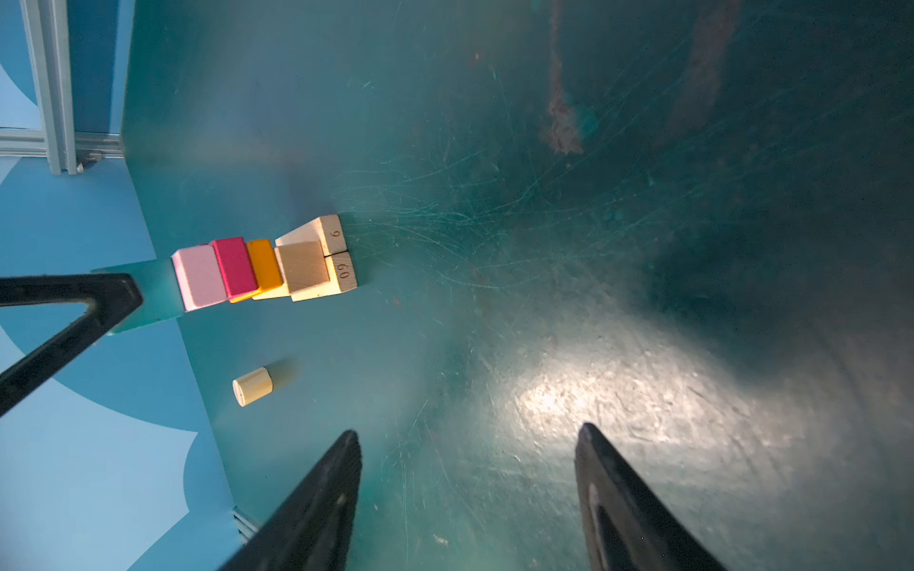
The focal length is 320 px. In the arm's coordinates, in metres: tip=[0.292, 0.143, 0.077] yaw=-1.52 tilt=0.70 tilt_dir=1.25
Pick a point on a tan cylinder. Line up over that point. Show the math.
Tan cylinder: at (253, 387)
Spot straight below the gripper: (548, 353)
Gap right in the image ≈ -0.327 m
Gap up in the image ≈ -0.136 m
Image right, in the arm's axes = (cos(yaw), sin(yaw)) = (cos(-1.52), sin(-1.52)) = (0.051, -0.999)
Image up, in the arm's axes = (-sin(yaw), cos(yaw)) = (0.999, 0.051)
Move = gap right × image right + gap up × image up = -0.327 × (0.051, -0.999) + (-0.136) × (0.999, 0.051) = (-0.153, 0.320) m
Goal = tip + move = (0.292, 0.143) + (-0.153, 0.320) = (0.139, 0.463) m
Length of the move = √((-0.153)² + 0.320²) = 0.355 m
Lined up to begin with (within 0.02 m)? 0.355 ≥ 0.02, so no
